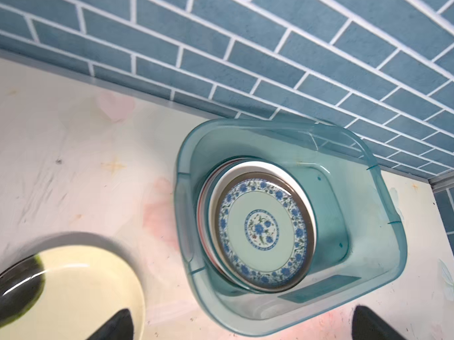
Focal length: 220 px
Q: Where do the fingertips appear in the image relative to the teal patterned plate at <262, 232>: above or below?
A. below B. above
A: A
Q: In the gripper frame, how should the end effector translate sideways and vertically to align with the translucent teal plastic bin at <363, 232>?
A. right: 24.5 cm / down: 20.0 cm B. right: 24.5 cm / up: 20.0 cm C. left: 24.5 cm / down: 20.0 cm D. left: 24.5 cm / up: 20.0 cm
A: A
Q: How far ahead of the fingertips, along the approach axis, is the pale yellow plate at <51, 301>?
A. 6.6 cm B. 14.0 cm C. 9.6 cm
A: C
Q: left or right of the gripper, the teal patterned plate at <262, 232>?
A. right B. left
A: A
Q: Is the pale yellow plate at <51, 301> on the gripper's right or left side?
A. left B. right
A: A
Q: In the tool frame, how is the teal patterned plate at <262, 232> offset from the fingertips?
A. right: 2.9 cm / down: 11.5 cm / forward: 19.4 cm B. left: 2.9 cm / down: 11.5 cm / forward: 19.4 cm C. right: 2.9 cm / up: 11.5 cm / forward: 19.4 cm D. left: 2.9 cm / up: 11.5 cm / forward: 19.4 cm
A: A
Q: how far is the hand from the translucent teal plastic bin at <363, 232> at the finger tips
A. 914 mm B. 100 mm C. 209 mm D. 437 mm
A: D
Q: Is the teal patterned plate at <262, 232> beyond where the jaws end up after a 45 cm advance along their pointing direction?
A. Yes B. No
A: B
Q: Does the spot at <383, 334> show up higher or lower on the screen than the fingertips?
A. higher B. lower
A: B
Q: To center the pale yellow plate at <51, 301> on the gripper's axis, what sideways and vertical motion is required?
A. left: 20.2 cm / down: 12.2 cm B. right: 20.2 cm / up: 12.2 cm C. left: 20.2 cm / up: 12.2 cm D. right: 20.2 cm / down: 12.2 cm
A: A
